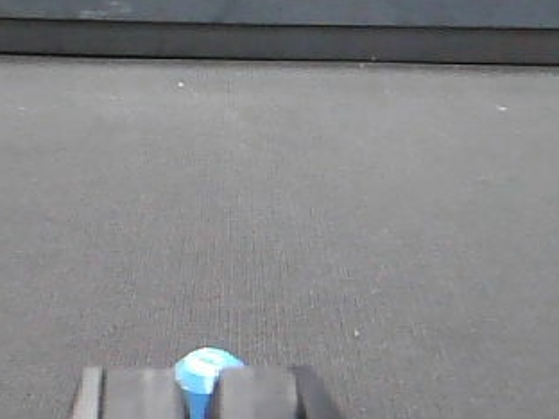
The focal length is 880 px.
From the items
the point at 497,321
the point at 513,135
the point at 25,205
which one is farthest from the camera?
the point at 513,135

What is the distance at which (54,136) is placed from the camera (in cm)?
71.8

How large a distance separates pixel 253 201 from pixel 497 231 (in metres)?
0.157

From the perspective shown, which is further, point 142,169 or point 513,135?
point 513,135

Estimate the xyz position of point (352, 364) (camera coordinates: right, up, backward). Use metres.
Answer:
(0.034, -0.073, -0.422)

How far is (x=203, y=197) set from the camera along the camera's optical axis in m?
0.608

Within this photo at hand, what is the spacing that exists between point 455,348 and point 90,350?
0.177 meters

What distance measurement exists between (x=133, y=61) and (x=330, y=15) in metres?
0.223

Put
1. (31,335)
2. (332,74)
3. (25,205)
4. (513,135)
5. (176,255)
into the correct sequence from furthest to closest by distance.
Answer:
(332,74), (513,135), (25,205), (176,255), (31,335)

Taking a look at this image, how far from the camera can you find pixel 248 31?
0.986 m

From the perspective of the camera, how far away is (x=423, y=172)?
0.672m

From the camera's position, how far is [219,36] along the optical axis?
3.233 feet

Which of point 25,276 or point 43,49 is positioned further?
point 43,49

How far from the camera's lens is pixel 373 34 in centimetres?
99.8

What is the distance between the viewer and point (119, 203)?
59.6 centimetres

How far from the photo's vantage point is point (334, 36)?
996 millimetres

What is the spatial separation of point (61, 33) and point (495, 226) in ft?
1.927

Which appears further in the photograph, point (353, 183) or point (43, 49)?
point (43, 49)

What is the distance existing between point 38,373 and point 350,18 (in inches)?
26.70

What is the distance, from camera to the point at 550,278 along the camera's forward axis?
1.700ft

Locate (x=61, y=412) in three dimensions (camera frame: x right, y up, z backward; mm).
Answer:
(-93, -87, -375)

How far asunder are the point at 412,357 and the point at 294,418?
1.115 feet

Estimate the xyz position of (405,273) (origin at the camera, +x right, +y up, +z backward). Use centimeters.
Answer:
(7.1, -3.6, -51.5)
